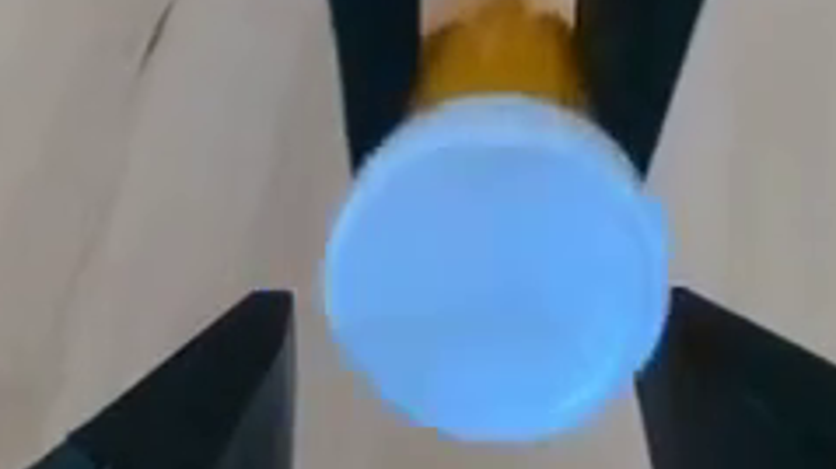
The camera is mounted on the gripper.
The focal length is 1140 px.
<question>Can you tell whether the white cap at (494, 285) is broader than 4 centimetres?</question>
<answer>No.</answer>
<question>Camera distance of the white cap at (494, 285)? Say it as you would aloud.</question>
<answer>Eight centimetres.</answer>
